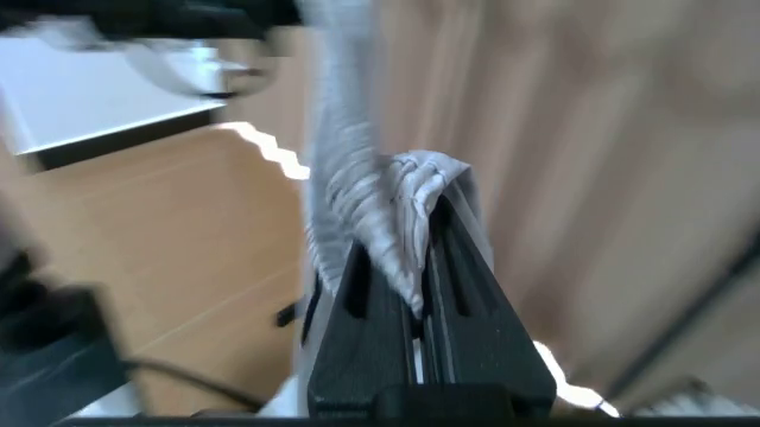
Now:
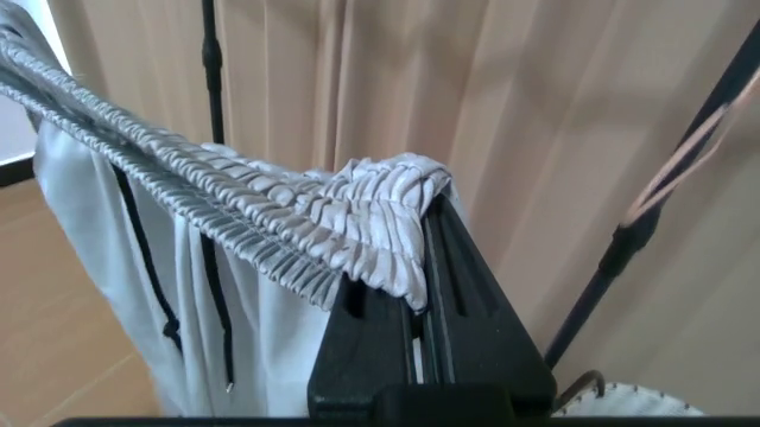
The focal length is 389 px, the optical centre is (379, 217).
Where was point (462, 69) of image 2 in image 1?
[587, 58]
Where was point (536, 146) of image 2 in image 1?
[660, 142]
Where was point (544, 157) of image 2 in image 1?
[668, 154]
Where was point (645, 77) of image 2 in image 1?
out of view
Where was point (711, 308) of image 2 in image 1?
out of view
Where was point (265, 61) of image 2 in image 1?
[385, 44]
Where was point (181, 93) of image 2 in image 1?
[302, 72]
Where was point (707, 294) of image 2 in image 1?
out of view
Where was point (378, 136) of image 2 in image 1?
[489, 123]
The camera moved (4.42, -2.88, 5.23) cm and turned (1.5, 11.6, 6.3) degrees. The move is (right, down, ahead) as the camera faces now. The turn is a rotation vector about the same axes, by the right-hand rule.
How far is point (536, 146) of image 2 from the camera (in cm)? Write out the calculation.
Match in image 1: (660, 142)
Lens distortion: small
Corrected for the turn = (660, 142) rotated by (-1.5, -11.6, -6.3) degrees = (545, 137)
Shift in x = 545 - 536 = 9 px, too small to triangulate
Depth ~ 74.7 cm
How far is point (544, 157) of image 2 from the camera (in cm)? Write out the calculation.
Match in image 1: (668, 154)
Lens distortion: small
Corrected for the turn = (668, 154) rotated by (-1.5, -11.6, -6.3) degrees = (553, 147)
Shift in y = 147 - 157 = -10 px
Pixels from centre = 147 - 217 = -70 px
Depth = (focal length * move down - pixels from centre * move ahead) / shift = (389 * (-2.88) - (-70) * 5.23) / (-10) = (-1120.32 - (-366.1)) / (-10) = -754.22 / (-10) = 75.4 cm
